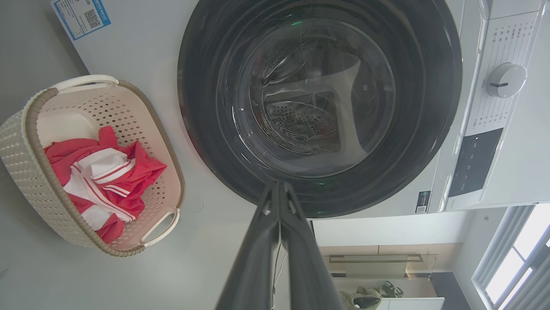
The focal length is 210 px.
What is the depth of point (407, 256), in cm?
279.5
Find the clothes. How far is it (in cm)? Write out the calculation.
Position in the image: (142, 165)
Opposite edges: (71, 139), (142, 210)
Size in the image = sqrt((142 - 71)^2 + (210 - 139)^2) = 100 px
Real size: about 17.6 cm
Depth = focal length * real size / size in the image = 210 * 17.6 / 100 = 37.0 cm
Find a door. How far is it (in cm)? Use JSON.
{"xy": [206, 141], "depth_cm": 39.2}
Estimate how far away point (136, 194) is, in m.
0.40
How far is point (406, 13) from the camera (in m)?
0.28
